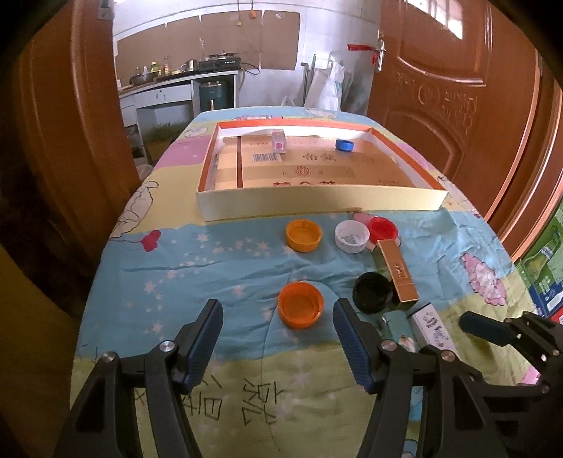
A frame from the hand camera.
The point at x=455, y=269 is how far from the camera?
17.0 centimeters
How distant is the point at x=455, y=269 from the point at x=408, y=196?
9.9 centimeters
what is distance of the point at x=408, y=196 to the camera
21.3 centimeters
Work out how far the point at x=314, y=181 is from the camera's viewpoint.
24.8 centimeters
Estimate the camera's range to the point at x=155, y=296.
14.0 centimeters
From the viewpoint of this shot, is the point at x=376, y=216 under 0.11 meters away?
no
